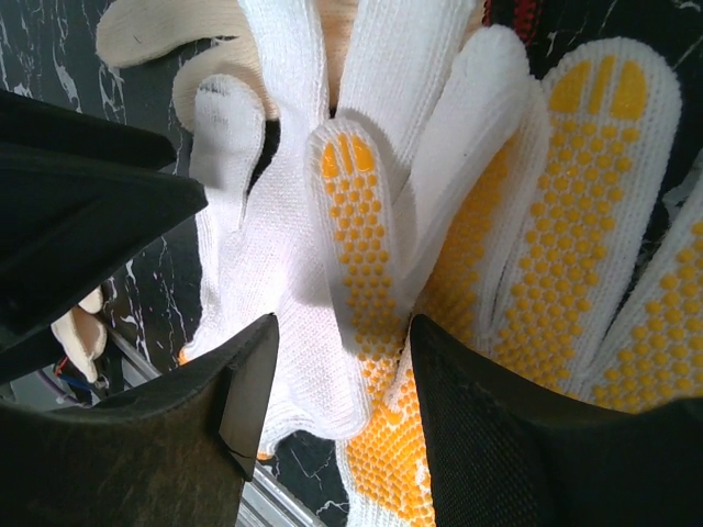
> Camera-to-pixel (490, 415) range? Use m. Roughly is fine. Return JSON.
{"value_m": 0.07}
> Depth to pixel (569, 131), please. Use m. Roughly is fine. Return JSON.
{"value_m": 0.10}
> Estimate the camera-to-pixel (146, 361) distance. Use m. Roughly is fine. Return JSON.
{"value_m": 0.31}
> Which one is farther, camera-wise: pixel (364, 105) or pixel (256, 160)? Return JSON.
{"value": "pixel (256, 160)"}
